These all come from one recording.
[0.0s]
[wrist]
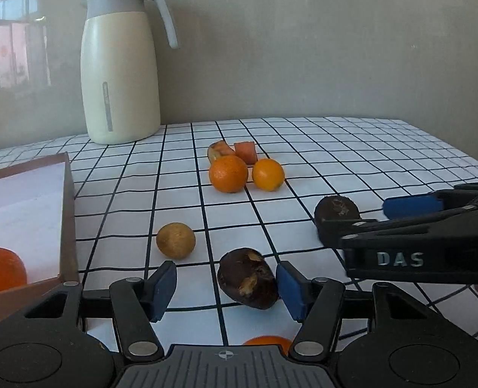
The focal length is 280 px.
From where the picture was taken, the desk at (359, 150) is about 414mm away.
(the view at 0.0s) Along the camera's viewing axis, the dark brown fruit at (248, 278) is 136mm out.
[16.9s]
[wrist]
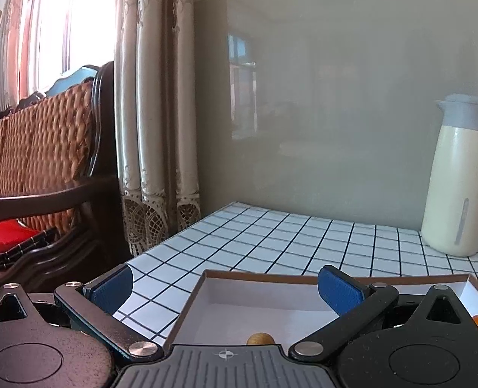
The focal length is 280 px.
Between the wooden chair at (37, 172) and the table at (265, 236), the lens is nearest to the table.
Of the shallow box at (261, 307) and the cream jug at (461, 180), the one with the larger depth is the cream jug.
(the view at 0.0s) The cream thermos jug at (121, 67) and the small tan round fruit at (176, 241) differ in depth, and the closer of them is the small tan round fruit.
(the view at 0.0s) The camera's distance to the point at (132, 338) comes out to 63mm.
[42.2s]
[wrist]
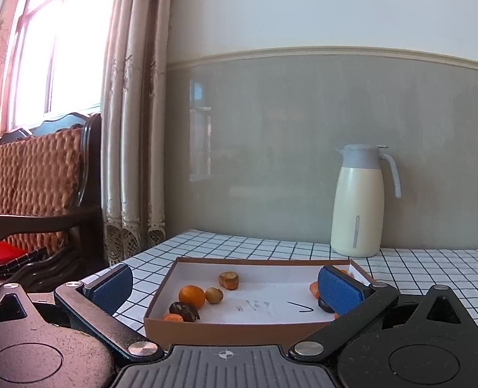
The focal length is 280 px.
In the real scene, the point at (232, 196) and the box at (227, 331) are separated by 594mm, point to point.
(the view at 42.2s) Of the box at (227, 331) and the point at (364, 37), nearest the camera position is the box at (227, 331).
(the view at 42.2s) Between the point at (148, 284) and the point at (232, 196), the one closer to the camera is the point at (148, 284).
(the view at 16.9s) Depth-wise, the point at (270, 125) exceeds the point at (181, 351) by 569mm.
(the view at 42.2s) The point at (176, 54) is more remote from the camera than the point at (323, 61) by 153mm.
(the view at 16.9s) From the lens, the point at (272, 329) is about 266mm away.
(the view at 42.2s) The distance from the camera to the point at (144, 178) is 857mm.
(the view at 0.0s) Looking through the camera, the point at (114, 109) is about 397mm away.
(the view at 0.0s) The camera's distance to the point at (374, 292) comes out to 89mm.
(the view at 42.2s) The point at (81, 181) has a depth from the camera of 867mm.
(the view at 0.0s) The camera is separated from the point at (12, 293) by 103mm.
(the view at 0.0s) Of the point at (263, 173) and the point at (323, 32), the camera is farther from the point at (323, 32).
